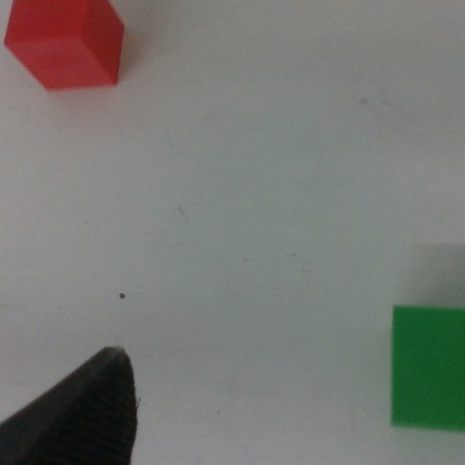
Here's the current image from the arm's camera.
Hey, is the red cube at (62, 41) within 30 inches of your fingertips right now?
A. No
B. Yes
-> B. Yes
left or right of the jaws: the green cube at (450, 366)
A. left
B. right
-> B. right
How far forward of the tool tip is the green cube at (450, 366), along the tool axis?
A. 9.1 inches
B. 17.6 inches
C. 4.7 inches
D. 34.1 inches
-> C. 4.7 inches
